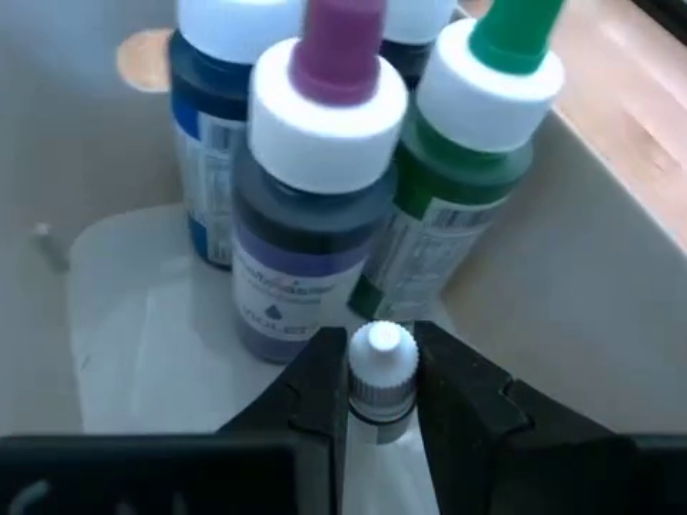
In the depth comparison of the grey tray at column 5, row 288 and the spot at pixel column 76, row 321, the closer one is the grey tray at column 5, row 288.
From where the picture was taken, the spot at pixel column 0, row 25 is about 102 mm away.
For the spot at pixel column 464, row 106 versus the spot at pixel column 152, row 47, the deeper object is the spot at pixel column 152, row 47.
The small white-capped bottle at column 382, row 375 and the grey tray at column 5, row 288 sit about 88 mm from each other.
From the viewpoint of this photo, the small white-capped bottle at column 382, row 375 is 90 mm away.
